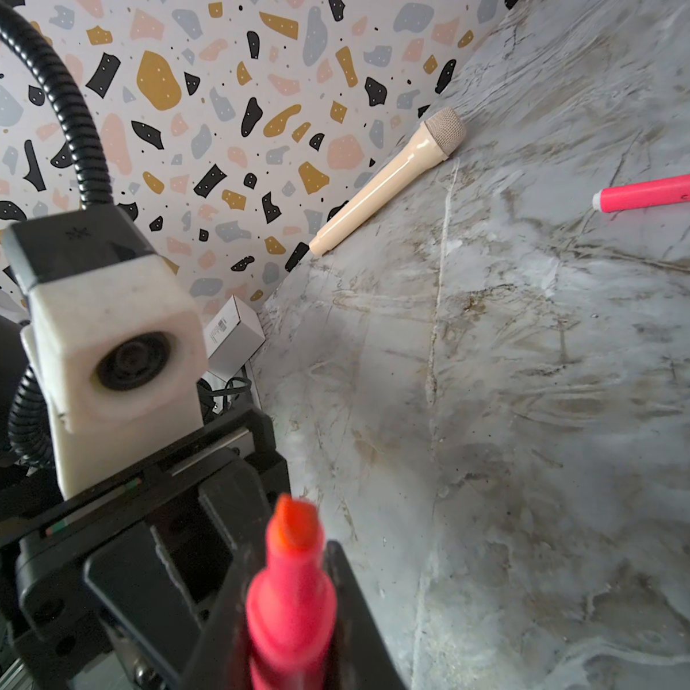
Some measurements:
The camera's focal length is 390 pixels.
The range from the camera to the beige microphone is 17 inches.
